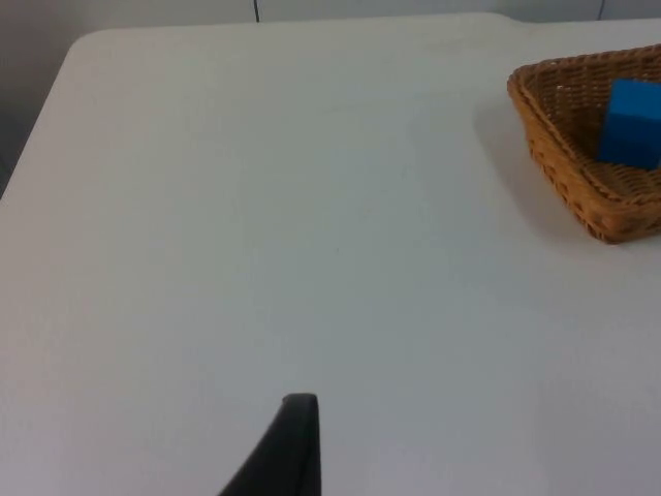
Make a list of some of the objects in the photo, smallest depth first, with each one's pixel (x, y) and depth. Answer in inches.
blue cube: [631, 135], 20.6 in
brown wicker basket: [561, 103], 22.9 in

